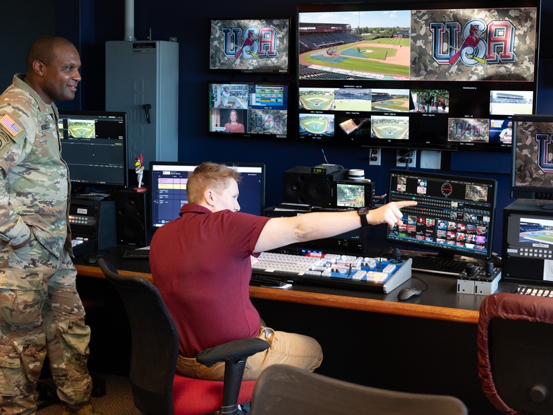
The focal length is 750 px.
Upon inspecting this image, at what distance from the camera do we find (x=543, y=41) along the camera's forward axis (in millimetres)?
4594

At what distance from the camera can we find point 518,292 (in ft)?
9.54

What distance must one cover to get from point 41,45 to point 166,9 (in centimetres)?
268

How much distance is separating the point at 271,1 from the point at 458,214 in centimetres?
257

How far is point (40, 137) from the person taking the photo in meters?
2.90

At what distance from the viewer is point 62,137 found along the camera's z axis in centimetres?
410

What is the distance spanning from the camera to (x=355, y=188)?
3596mm

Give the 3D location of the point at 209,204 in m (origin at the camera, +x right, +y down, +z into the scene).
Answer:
(-0.24, -0.01, 2.64)

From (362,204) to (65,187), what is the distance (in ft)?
4.54

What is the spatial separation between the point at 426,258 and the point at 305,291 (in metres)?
0.71

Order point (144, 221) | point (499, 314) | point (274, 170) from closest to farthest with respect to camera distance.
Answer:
point (499, 314) → point (144, 221) → point (274, 170)

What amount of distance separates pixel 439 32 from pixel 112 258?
2473mm

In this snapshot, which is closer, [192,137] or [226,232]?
[226,232]

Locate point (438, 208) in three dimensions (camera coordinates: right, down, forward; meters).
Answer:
(0.71, 0.00, 3.30)

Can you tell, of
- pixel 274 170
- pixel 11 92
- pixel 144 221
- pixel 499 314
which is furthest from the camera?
pixel 274 170

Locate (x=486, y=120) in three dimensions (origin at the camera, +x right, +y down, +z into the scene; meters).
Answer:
(1.29, -0.53, 4.65)

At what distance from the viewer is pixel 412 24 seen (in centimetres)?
472

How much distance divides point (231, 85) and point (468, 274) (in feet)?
8.99

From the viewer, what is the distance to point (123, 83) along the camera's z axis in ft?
17.2

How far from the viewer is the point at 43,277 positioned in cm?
295

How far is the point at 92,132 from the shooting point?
4.03 m

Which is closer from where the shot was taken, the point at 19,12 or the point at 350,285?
the point at 350,285

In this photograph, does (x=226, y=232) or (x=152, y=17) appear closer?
(x=226, y=232)
